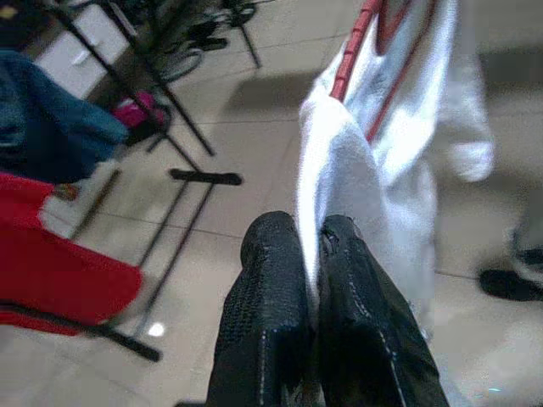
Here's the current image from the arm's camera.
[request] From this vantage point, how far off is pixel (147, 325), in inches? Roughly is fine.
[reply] 42 in
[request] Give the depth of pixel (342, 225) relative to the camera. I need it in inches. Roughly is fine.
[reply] 3 in
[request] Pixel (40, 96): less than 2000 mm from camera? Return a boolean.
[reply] True
